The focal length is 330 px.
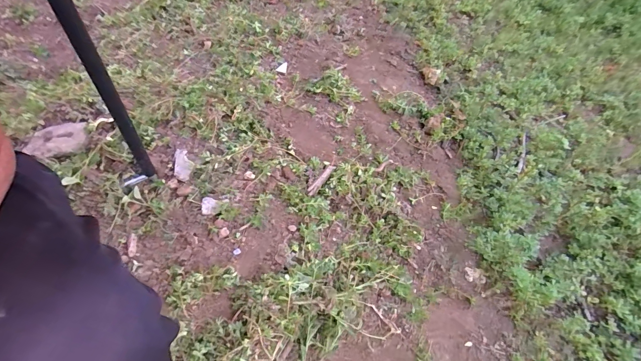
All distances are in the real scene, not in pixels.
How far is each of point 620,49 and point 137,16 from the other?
1656 millimetres

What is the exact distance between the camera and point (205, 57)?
98.5 centimetres

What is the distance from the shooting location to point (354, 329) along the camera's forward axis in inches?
22.97

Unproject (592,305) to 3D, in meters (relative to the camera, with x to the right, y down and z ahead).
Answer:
(0.558, 0.258, 0.685)

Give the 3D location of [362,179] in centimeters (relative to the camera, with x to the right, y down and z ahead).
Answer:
(9.7, -0.2, 77.5)

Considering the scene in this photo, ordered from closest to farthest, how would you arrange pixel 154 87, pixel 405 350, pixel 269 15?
pixel 405 350
pixel 154 87
pixel 269 15

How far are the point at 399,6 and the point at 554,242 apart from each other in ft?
3.10

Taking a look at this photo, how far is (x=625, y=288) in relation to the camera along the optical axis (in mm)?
697

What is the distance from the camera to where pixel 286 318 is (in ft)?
1.89

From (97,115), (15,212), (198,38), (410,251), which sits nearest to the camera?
(15,212)

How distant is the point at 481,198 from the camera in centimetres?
80.1

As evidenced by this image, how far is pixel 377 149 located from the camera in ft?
2.86

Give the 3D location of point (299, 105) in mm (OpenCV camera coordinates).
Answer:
(-59, -206, 915)

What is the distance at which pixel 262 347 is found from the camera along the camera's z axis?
54.7cm

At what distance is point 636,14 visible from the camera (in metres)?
1.26

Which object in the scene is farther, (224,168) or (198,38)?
(198,38)

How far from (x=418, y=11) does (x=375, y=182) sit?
0.78 meters

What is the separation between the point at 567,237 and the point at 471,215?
0.23 metres

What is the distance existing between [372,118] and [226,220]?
50.3 centimetres

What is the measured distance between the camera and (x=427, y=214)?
0.79m

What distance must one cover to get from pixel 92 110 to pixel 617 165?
4.391 feet

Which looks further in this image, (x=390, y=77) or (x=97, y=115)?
(x=390, y=77)
